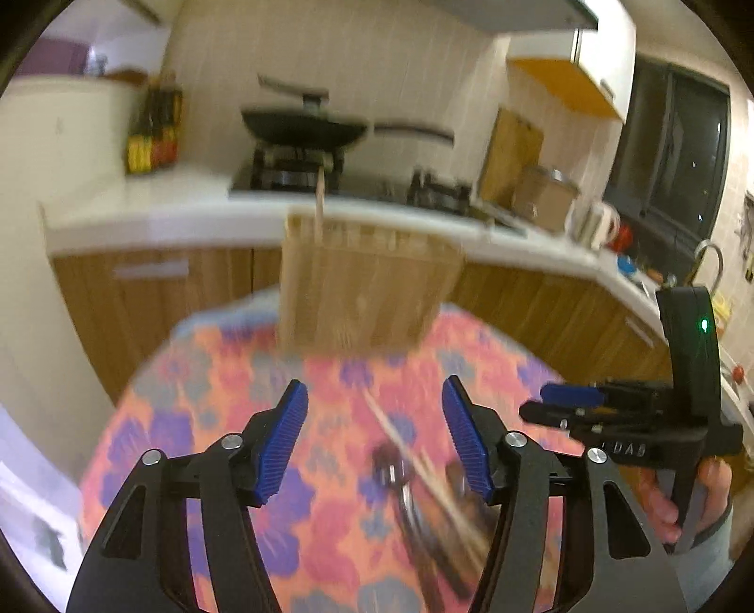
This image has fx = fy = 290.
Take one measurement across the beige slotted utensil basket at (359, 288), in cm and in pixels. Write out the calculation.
True size ≈ 16.6 cm
Edge pixels: (313, 353), (384, 226)
Apparent size = √((384 - 313)² + (353 - 226)²) = 145 px
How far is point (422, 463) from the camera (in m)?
0.241
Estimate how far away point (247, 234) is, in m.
0.376
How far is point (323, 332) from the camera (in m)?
0.304
